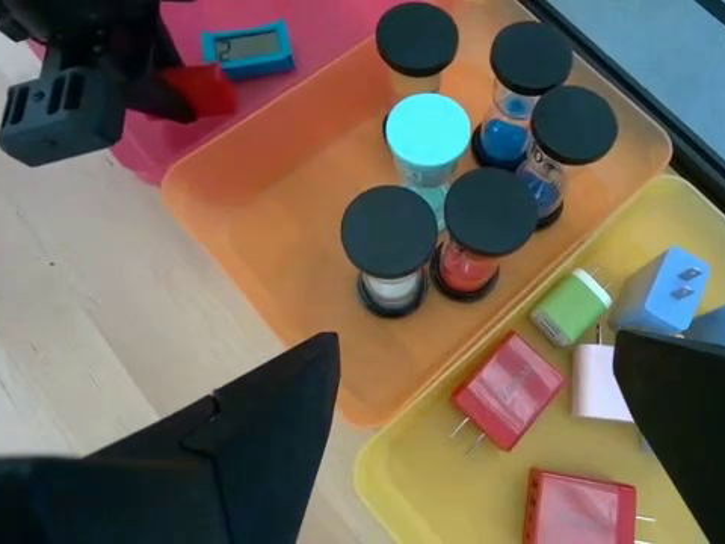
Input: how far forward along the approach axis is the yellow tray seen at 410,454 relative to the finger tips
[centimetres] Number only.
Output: 14
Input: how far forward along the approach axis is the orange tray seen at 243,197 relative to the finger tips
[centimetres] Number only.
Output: 23
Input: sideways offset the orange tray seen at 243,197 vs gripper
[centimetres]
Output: 14 left
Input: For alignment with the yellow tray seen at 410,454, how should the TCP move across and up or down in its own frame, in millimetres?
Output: 27 left, 154 down
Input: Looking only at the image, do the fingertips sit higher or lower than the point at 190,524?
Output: higher
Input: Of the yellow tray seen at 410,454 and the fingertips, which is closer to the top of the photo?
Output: the fingertips
